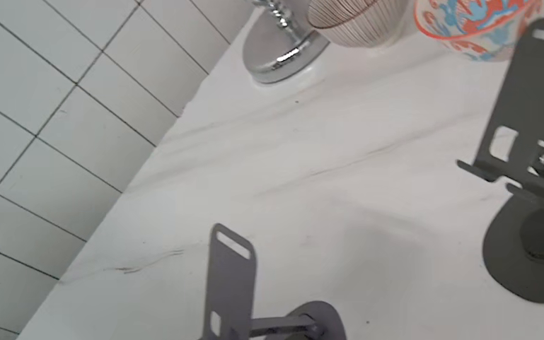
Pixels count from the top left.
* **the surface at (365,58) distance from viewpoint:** 52.5 cm
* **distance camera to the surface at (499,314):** 25.9 cm
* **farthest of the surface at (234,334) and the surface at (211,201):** the surface at (211,201)
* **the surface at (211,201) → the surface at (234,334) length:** 26.8 cm
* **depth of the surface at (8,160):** 73.0 cm
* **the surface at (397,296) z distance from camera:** 32.0 cm
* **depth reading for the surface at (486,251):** 29.1 cm
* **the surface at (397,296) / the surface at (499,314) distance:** 7.9 cm
